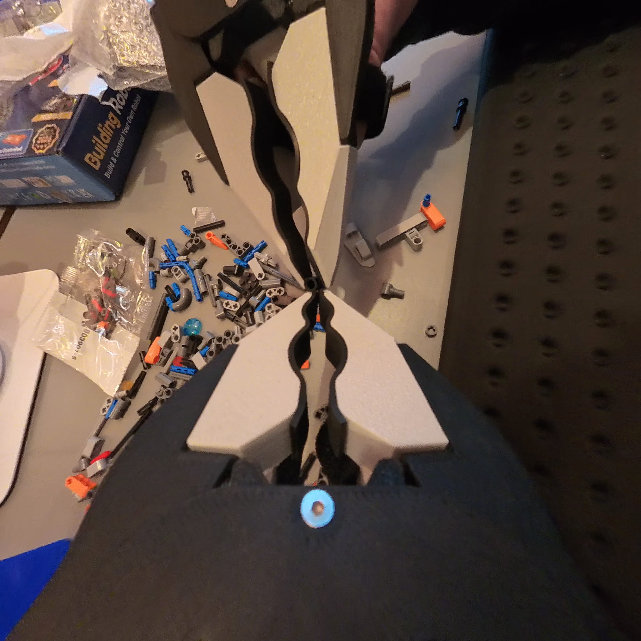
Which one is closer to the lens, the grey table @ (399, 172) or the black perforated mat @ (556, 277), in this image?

The black perforated mat.

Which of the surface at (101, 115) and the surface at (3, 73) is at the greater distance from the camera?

The surface at (101, 115).

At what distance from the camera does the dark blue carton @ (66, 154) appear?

About 24.1 cm.

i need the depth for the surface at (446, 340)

About 17.2 cm.

